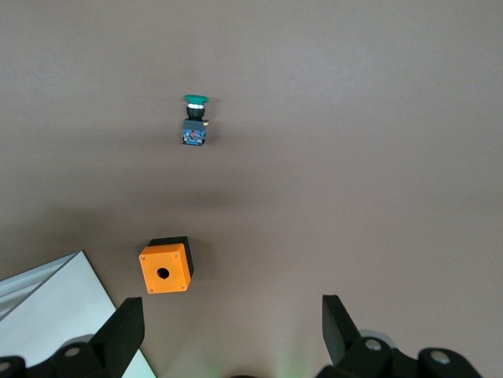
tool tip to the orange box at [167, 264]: 0.39 meters.
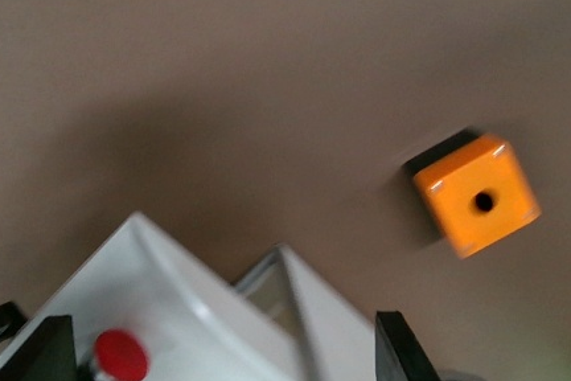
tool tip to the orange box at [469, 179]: 0.32 meters.
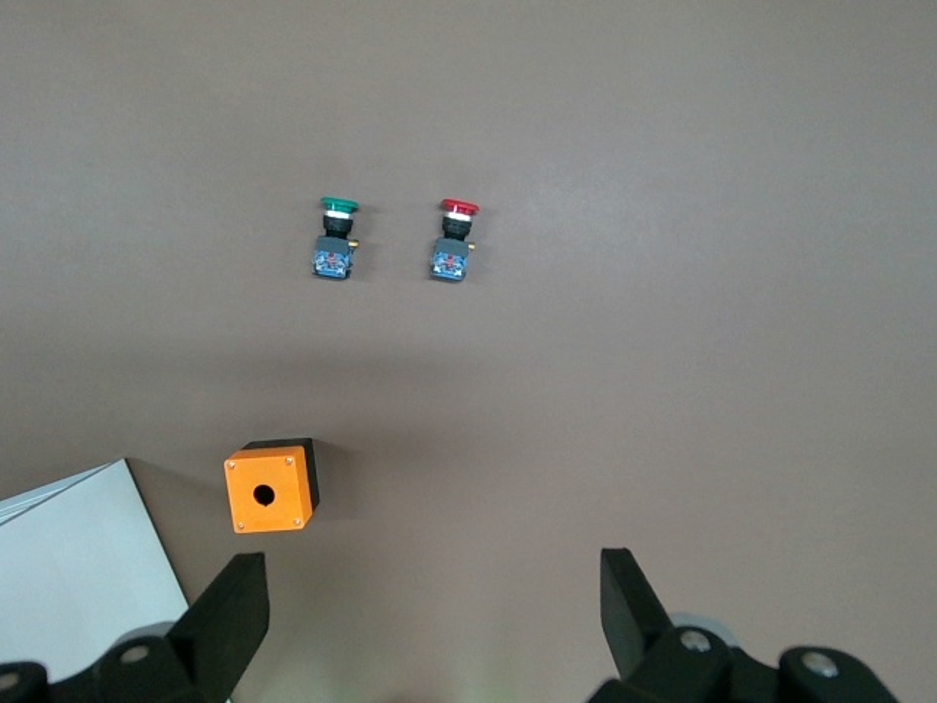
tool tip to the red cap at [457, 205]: 0.45 meters.
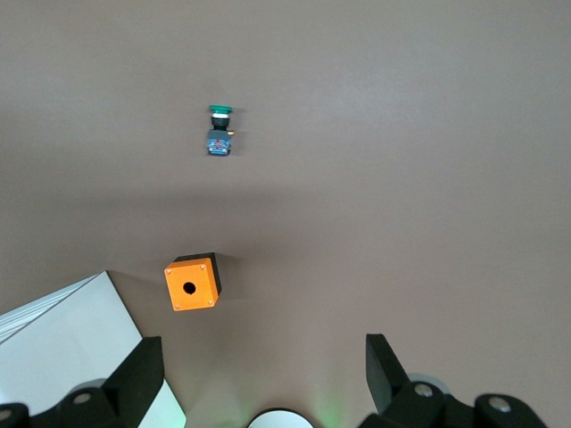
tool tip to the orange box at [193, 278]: 0.44 meters.
